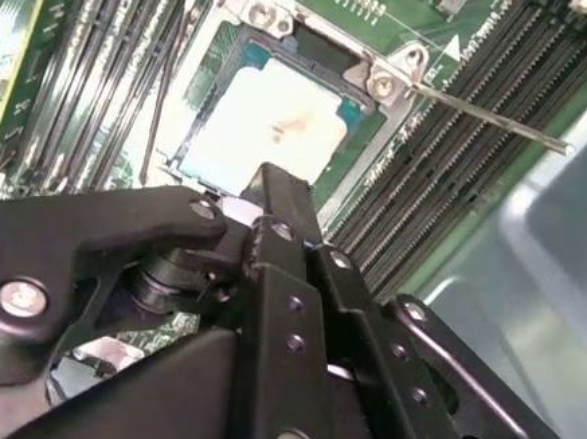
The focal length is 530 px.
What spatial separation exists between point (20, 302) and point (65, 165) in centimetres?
13.8

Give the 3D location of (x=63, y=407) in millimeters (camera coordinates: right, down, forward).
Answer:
(-27, 23, 61)

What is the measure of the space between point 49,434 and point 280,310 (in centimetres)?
4.1

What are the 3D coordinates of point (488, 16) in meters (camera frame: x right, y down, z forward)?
(0.062, -0.066, 0.178)

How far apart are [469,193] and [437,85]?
0.045m

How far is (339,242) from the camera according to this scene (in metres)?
0.216

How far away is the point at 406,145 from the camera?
198mm

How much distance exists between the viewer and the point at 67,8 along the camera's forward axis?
158mm

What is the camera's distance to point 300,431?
0.066 meters

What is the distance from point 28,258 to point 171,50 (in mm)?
120

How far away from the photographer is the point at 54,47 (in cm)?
16.5

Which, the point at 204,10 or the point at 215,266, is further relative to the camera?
the point at 204,10

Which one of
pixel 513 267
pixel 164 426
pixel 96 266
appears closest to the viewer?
pixel 164 426

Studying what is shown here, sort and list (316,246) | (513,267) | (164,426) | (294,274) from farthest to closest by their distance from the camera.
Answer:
(513,267), (316,246), (294,274), (164,426)

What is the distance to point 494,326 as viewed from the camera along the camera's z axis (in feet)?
0.624

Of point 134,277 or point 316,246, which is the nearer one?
point 134,277

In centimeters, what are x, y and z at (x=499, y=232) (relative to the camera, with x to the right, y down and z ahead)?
(7.7, 0.5, 21.0)

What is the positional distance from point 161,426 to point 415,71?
0.502ft

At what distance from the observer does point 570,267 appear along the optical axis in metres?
0.177

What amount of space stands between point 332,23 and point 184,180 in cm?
7.4

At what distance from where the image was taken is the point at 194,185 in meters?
0.195

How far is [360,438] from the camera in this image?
8.1 cm

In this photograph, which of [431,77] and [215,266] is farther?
[431,77]
